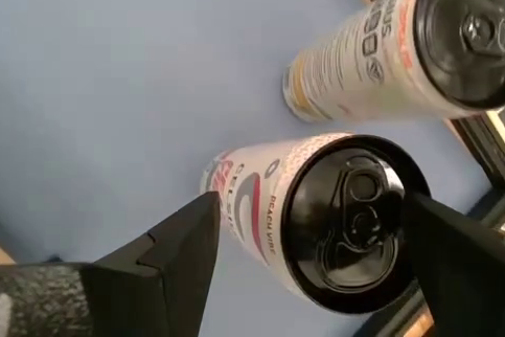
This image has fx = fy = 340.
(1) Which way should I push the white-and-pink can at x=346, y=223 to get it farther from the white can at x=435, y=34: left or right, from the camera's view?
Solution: Left.
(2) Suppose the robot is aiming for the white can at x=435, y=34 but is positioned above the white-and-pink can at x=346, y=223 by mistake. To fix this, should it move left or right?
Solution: Right.
